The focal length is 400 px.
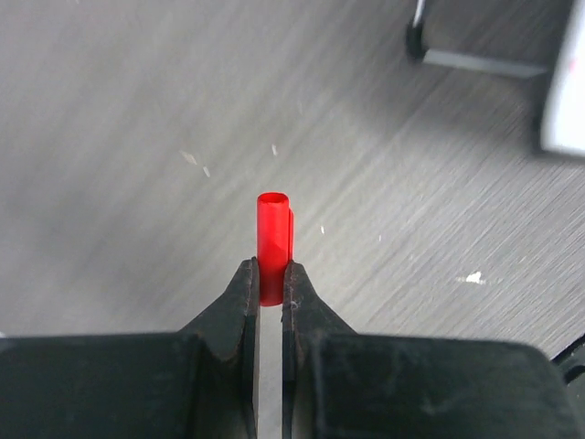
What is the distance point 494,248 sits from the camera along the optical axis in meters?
0.32

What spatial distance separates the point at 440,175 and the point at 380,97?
75 millimetres

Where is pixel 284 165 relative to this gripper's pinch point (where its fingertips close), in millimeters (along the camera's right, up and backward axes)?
(3, 61, -161)

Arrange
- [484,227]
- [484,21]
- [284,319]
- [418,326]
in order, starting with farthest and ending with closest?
[418,326], [484,227], [484,21], [284,319]

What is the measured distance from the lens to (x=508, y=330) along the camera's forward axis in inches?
13.12

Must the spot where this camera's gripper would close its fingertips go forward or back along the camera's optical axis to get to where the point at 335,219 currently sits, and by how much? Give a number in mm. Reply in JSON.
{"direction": "forward", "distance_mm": 169}

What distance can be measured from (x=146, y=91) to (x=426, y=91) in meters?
0.21

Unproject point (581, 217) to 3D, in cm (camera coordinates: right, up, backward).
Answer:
(22.1, 0.2, -31.0)

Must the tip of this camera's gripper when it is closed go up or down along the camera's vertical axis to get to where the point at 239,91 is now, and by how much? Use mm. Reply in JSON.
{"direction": "up", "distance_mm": 116}

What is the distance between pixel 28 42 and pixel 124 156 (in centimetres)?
11.3

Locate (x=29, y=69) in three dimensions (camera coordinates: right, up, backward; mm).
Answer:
(-208, 119, -301)

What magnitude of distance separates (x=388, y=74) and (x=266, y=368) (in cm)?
25.0

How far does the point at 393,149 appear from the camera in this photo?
0.998 feet

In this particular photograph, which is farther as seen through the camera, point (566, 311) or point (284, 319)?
point (566, 311)

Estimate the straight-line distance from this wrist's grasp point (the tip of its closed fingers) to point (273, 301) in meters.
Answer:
0.05

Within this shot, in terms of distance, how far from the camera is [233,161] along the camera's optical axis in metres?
0.31

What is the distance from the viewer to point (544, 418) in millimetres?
30

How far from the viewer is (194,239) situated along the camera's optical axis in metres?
0.33

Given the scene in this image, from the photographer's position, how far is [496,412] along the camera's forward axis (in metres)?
0.03

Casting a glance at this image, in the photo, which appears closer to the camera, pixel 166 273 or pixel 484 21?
pixel 484 21

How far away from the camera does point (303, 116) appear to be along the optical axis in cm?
30.1

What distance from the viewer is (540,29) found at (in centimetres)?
28.1

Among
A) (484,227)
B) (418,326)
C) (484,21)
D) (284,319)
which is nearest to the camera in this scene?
(284,319)

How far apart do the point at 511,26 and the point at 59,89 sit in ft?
1.12

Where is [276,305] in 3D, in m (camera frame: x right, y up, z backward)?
(-0.004, -0.022, -0.099)

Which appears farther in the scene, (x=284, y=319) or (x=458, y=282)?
(x=458, y=282)

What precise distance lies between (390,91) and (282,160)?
95 millimetres
